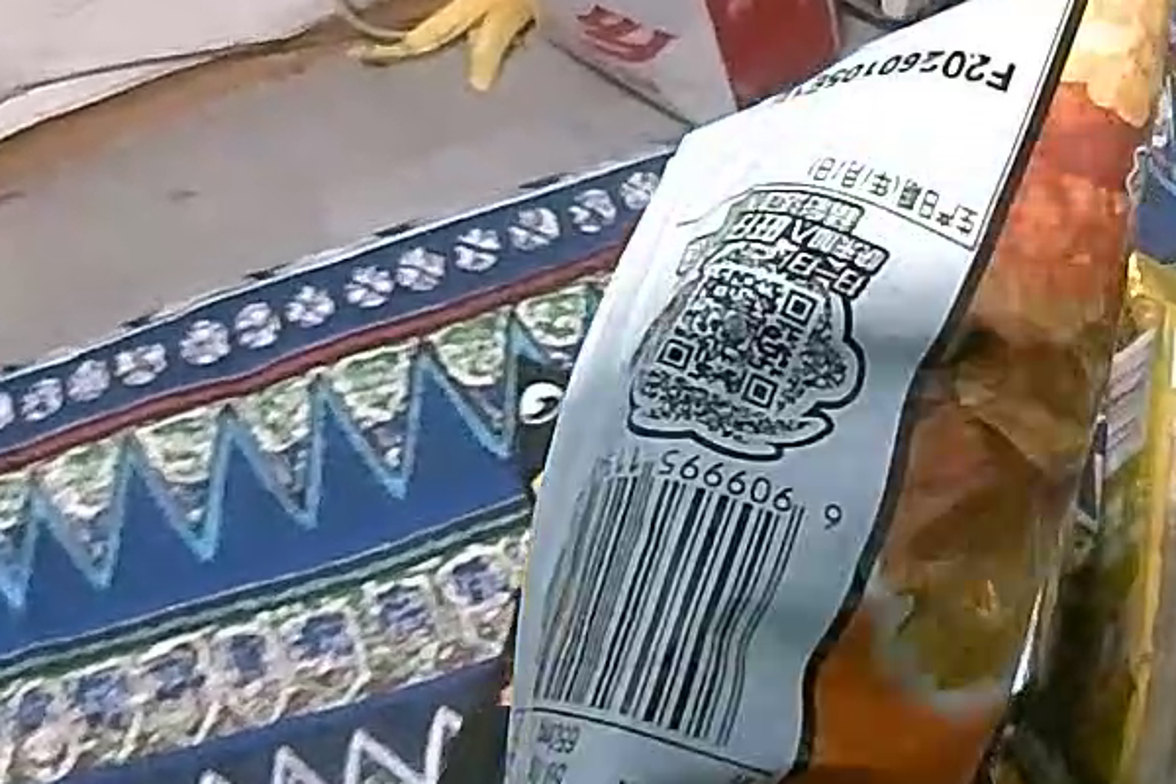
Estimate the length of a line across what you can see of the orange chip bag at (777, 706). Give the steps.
Real size ~ 3.9 cm
Edges: (517, 651), (985, 750)
Apparent size = sqrt((985 - 517)**2 + (750 - 651)**2) = 478 px
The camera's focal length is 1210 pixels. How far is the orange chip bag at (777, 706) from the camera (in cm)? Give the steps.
Distance = focal length * real size / apparent size = 1210 * 3.9 / 478 = 9.9 cm
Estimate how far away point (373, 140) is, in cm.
82.6
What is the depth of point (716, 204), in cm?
10.6
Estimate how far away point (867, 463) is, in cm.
9.1
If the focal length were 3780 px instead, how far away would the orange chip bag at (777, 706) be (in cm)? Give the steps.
Distance = focal length * real size / apparent size = 3780 * 3.9 / 478 = 30.8 cm
